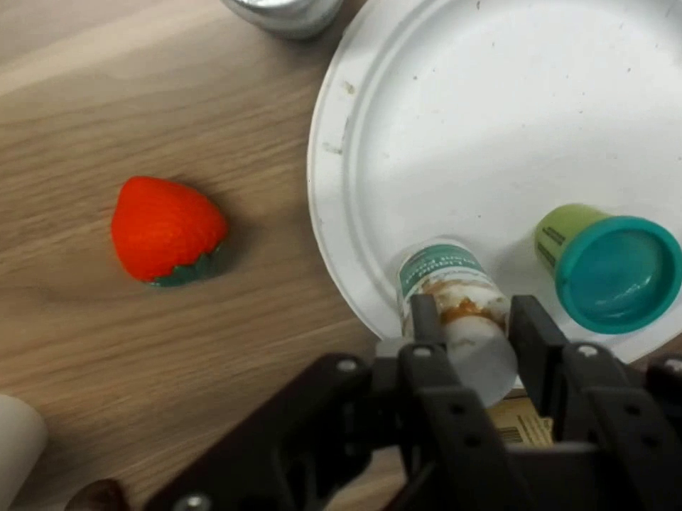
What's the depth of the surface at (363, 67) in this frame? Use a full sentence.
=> The camera's distance to the surface at (363, 67) comes out to 8.4 in.
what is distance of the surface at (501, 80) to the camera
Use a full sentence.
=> In camera coordinates, the surface at (501, 80) has a depth of 9.0 in.
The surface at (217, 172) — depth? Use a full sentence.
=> Along the camera's viewing axis, the surface at (217, 172) is 9.8 in out.
